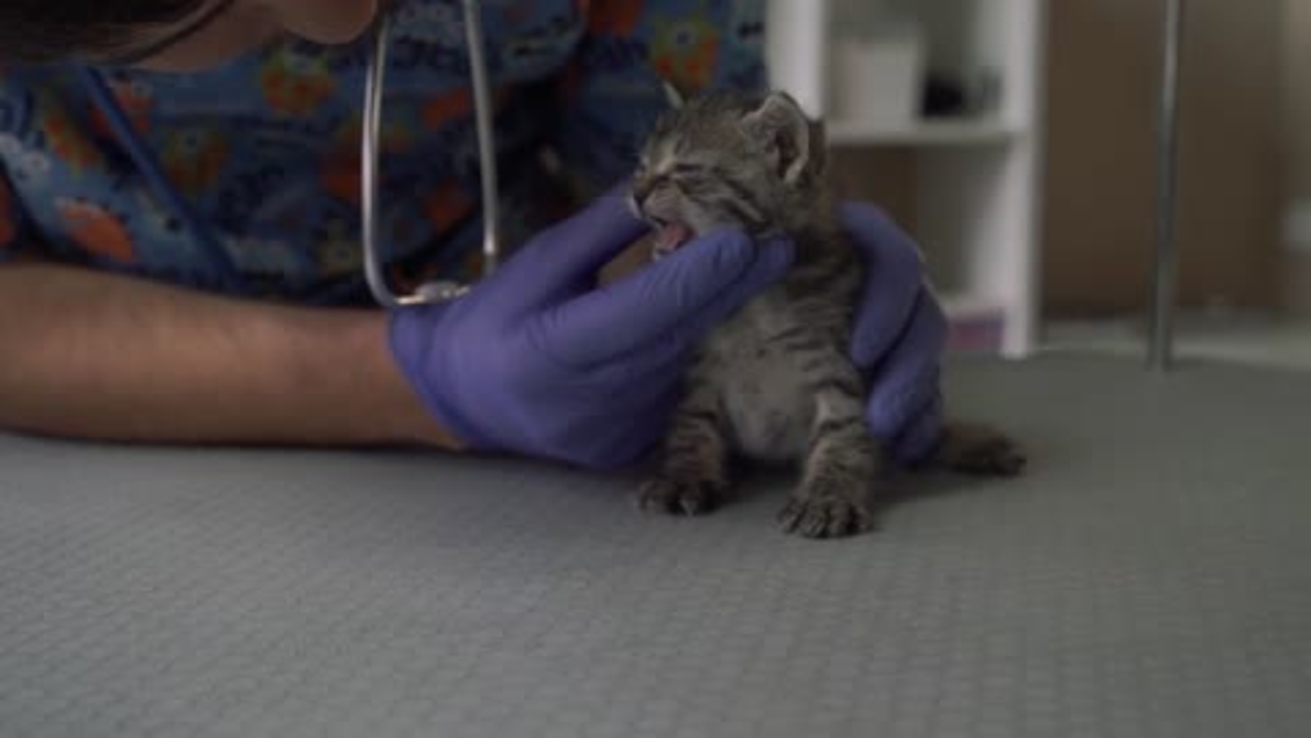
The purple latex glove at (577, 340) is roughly 3.8 in across.
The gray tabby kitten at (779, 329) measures 2.5 in across.
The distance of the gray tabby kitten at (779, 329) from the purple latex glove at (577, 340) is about 3.7 in.
